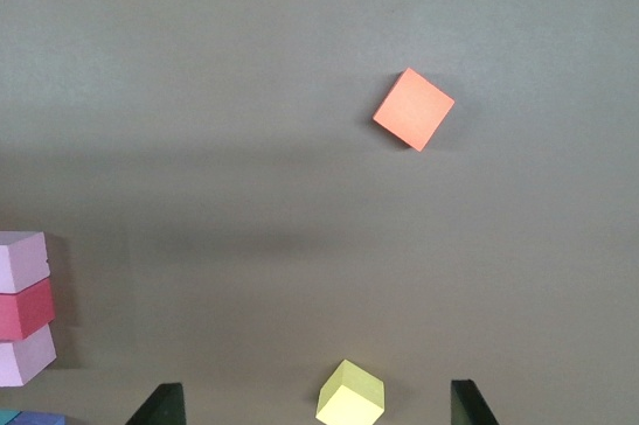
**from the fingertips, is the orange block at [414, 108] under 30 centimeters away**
no

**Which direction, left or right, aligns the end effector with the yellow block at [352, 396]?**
Right, that's it.

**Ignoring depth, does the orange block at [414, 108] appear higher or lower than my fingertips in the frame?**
The orange block at [414, 108] is higher in the frame.

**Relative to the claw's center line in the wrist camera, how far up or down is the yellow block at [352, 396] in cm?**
A correction of 19.4 centimeters down.

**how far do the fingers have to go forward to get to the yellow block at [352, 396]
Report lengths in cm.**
Around 36.4 centimeters forward.

